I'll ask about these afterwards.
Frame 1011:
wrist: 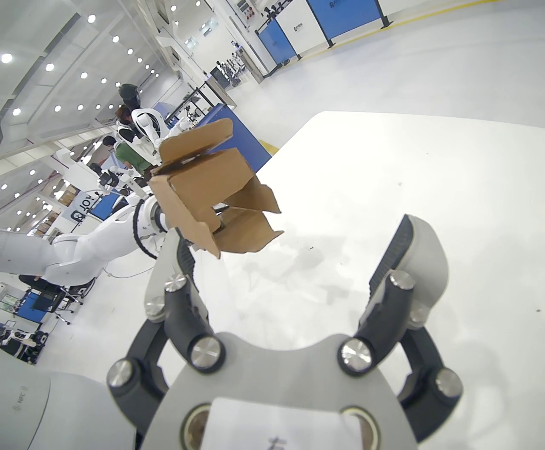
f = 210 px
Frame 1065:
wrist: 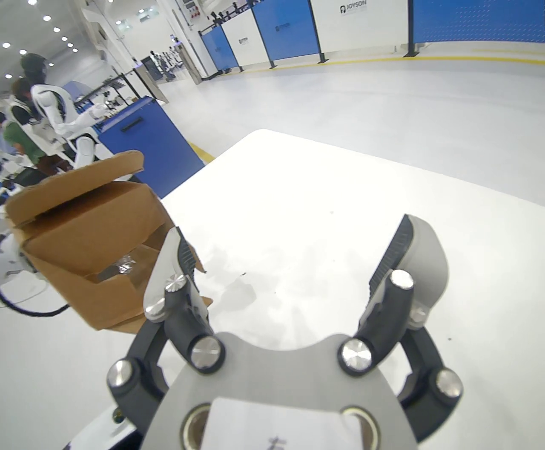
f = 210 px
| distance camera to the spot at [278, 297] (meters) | 0.335 |
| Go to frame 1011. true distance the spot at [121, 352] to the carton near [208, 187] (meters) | 3.053 |
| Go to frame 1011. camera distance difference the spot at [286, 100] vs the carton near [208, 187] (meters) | 3.256 |
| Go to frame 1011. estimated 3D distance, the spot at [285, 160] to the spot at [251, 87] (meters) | 5.957 |
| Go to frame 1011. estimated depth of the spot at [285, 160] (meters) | 0.710 |
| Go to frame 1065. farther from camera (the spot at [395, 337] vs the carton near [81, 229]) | carton near [81, 229] |
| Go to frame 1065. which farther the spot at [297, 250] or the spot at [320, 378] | spot at [297, 250] |
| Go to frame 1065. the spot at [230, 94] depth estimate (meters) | 3.818 |
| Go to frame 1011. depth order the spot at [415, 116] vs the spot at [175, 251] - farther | spot at [415, 116] |
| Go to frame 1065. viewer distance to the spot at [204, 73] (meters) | 5.189 |
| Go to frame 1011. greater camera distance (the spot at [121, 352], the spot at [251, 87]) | spot at [251, 87] |
